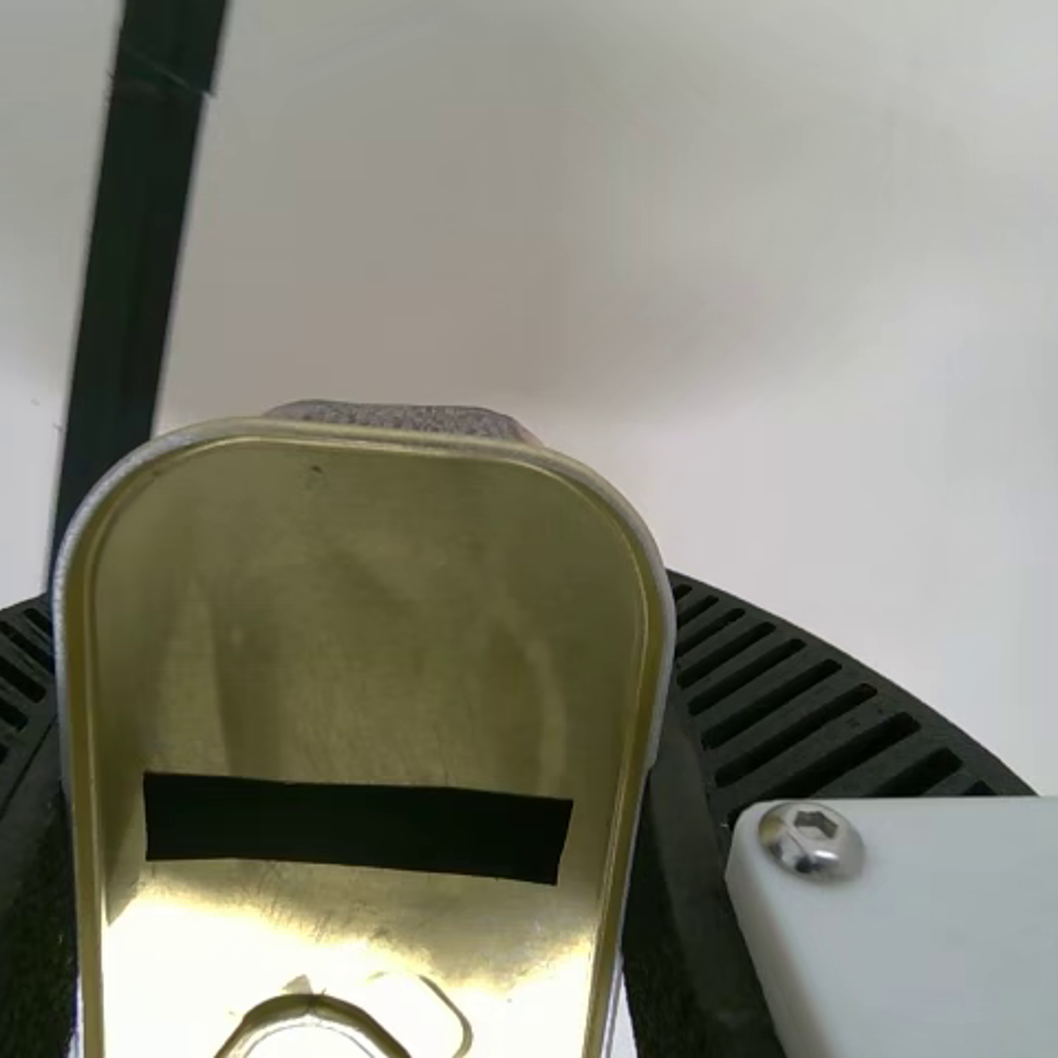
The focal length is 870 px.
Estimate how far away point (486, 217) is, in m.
0.17
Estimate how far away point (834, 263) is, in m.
0.18
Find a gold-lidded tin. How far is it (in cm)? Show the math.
Location: (307, 611)
Edge pixels: (67, 735), (655, 735)
Span in the image = 655 - 67 = 588 px
Physical span ≈ 5.5 cm
Depth = focal length * physical span / span in the image = 870 * 5.5 / 588 = 8.1 cm
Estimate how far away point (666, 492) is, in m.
0.19
